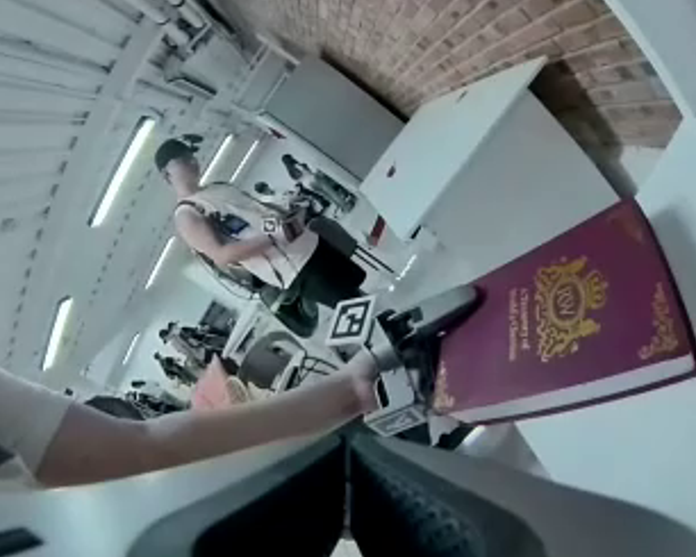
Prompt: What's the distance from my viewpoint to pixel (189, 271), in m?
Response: 3.735m.

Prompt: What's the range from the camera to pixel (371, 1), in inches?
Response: 41.7in.

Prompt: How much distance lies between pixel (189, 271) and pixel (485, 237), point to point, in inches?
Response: 141.5in.

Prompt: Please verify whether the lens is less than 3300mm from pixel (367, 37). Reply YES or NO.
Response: YES.

